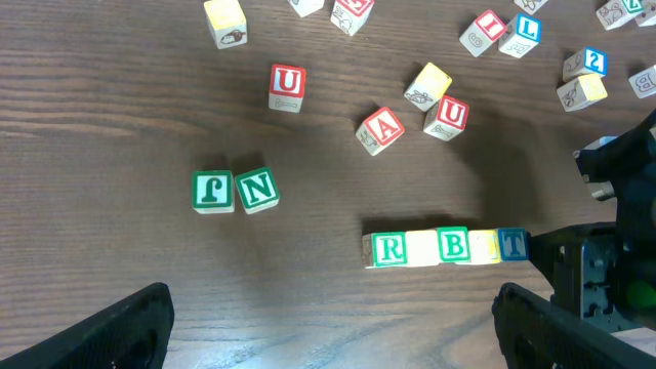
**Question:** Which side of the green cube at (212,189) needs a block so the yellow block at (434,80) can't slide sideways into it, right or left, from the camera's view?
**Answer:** right

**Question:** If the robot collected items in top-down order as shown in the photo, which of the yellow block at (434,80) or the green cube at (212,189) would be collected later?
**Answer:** the green cube

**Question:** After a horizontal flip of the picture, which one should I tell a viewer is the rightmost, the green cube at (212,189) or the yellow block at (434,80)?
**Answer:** the green cube

